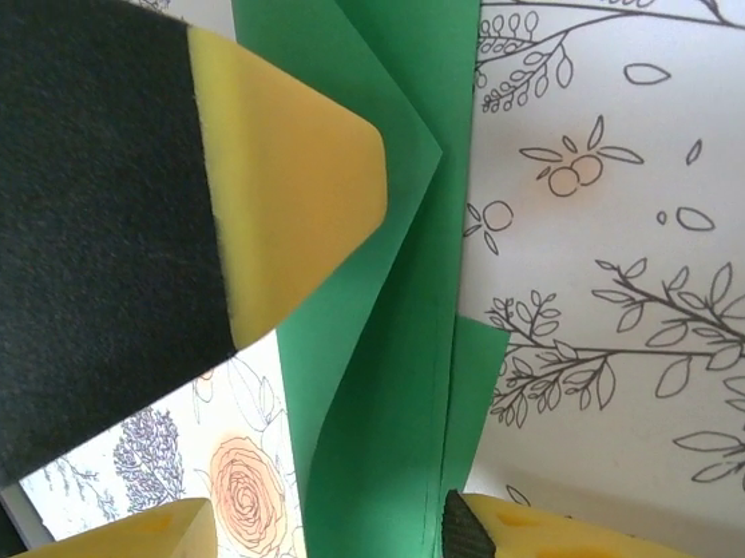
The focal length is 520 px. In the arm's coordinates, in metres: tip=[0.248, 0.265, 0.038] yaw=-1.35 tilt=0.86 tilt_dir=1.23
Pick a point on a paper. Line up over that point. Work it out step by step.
Paper: at (609, 232)
Where the gripper would land: (414, 482)
Error right in the image ~ 0.038 m
Error up in the image ~ 0.049 m
Image right, in the arm's axes = (cos(yaw), sin(yaw)) = (cos(-1.35), sin(-1.35)) = (0.219, -0.976)
Image up, in the arm's axes = (-sin(yaw), cos(yaw)) = (0.976, 0.219)
Move = error right * image right + error up * image up = 0.038 * (0.219, -0.976) + 0.049 * (0.976, 0.219) = (0.056, -0.026) m
New position = tip + move = (0.248, 0.265) + (0.056, -0.026) = (0.304, 0.239) m
Length of the move = sqrt(0.056**2 + (-0.026)**2) = 0.062 m
Lined up before the move (within 0.02 m)? 0.062 >= 0.02, so no
